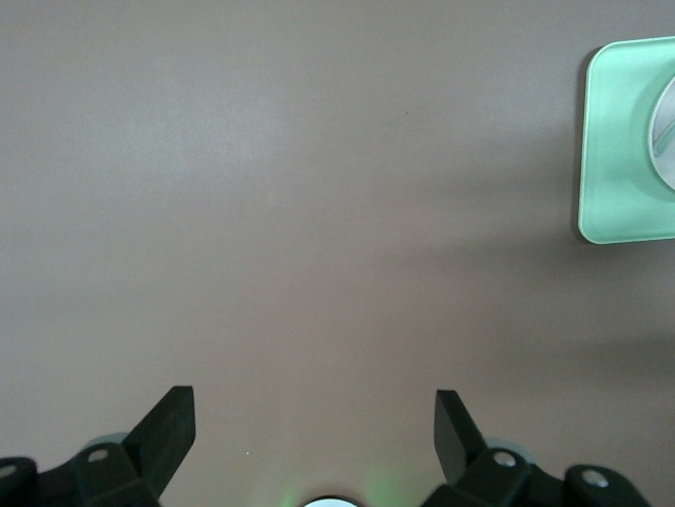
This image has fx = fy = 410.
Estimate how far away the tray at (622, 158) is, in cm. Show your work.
Actual size ≈ 26.7 cm
Edges: (625, 41), (625, 242)
Apparent size = 242 − 41 = 201 px
Distance = focal length × actual size / apparent size = 410 × 26.7 / 201 = 54.5 cm
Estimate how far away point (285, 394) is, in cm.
65.5
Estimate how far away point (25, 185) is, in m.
0.583
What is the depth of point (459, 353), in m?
0.634
